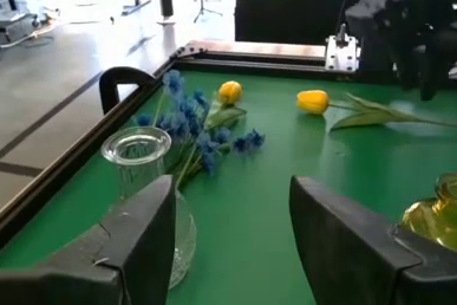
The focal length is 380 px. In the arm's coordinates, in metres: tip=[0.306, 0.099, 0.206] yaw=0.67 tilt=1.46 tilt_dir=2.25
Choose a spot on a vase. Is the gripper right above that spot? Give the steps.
Vase: pixel (451, 219)
Spot straight below the gripper: below the image
Offset right in the image ≈ 0.138 m
Offset up in the image ≈ 0.091 m
Image right, in the arm's axes = (cos(yaw), sin(yaw)) = (cos(0.67), sin(0.67)) = (0.784, 0.621)
Image up, in the arm's axes = (-sin(yaw), cos(yaw)) = (-0.621, 0.784)
Move = offset right × image right + offset up × image up = 0.138 × (0.784, 0.621) + 0.091 × (-0.621, 0.784) = (0.052, 0.157) m
Target = tip + move = (0.306, 0.099) + (0.052, 0.157) = (0.358, 0.256) m
Distance to move = √(0.052² + 0.157²) = 0.165 m
Lined up (within 0.02 m)? 0.165 ≥ 0.02, so no
